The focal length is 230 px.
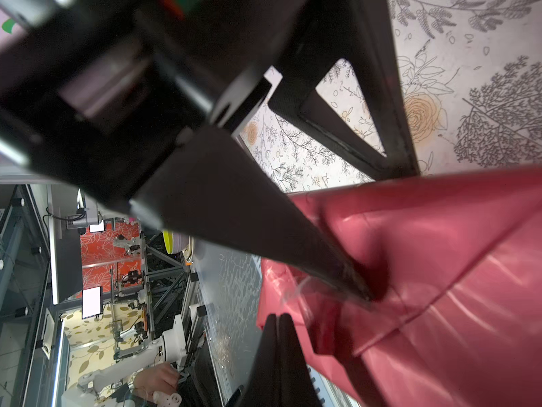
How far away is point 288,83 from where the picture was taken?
97mm

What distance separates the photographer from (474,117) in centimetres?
14.9

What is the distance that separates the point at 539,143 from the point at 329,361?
0.164 m

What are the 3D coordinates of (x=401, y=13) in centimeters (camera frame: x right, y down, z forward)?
(11.1, -15.1, 18.5)

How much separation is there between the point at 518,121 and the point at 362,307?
0.498ft

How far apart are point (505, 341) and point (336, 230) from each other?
51 mm

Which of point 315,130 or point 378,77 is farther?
point 315,130

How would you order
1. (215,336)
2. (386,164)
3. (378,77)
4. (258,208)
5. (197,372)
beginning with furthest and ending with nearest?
(197,372), (215,336), (386,164), (378,77), (258,208)

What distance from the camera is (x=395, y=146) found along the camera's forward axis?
0.278 feet

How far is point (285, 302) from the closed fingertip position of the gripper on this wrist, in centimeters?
2.1

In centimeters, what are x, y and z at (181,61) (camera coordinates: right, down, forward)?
(-1.6, -2.5, 4.2)

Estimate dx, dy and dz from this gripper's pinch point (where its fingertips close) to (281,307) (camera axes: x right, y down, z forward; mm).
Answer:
(3, 1, 22)

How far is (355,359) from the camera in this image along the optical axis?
0.082m

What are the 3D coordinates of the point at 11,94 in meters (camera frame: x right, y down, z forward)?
(-0.039, -0.015, 0.036)

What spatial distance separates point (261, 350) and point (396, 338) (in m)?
0.043

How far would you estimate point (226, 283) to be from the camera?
0.560 metres

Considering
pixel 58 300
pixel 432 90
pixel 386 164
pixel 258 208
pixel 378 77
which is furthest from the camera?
pixel 58 300

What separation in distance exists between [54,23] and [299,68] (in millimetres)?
72

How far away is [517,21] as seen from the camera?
129 mm

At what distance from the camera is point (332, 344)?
91 millimetres

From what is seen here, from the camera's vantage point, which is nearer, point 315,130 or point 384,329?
point 384,329

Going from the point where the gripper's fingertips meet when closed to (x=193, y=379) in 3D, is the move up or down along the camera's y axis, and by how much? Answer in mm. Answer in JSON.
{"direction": "down", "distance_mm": 560}

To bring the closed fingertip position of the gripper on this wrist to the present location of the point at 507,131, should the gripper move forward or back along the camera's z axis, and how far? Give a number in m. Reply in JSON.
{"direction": "forward", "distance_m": 0.040}

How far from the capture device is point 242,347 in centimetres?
49.6

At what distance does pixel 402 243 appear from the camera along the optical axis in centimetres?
6.8

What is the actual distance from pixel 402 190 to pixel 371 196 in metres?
0.011

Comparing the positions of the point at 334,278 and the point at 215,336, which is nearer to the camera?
the point at 334,278
